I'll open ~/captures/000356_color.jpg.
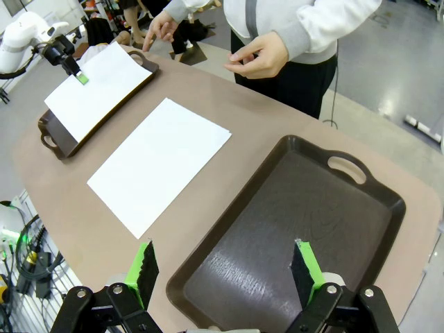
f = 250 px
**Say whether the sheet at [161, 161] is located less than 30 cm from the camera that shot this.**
nope

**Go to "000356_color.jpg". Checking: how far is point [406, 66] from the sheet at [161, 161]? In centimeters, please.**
around 243.1 cm

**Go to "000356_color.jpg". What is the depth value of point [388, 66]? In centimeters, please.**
around 176.7 cm

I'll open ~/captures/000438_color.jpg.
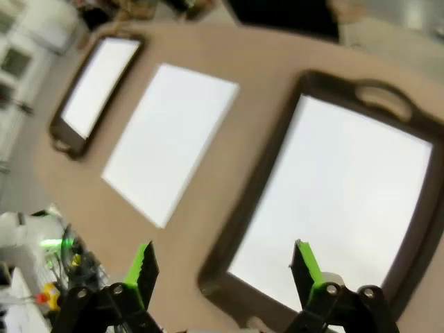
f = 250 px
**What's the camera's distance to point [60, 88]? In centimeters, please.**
around 265.2 cm

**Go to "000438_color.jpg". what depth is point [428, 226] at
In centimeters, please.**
around 25.7 cm

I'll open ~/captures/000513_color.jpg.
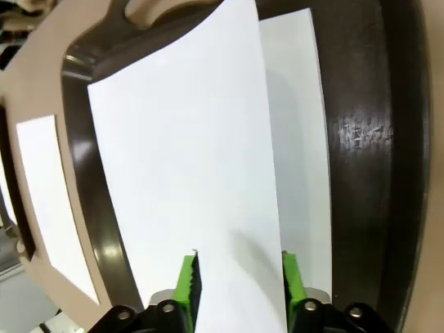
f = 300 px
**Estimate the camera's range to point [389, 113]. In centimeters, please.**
around 11.9 cm

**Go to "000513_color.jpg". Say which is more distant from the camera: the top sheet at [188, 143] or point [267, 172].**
the top sheet at [188, 143]

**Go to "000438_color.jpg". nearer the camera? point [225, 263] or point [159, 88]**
point [225, 263]

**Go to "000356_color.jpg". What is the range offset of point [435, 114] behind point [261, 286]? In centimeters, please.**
around 109.3 cm

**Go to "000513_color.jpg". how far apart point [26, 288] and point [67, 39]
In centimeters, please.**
around 475.0 cm

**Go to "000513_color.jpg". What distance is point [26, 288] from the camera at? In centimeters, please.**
around 354.2 cm

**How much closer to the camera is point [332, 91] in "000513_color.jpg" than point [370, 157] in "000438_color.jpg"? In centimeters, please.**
18.0 cm

